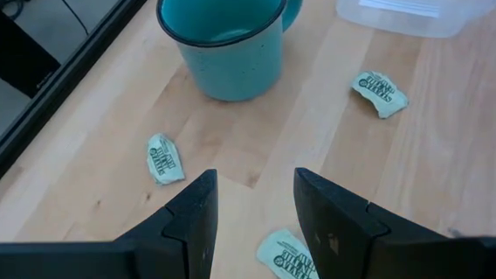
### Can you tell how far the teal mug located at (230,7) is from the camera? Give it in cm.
29.8

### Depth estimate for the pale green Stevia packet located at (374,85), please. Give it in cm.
26.8

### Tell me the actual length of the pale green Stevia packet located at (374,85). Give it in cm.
4.8

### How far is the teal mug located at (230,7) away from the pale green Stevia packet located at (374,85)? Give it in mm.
165

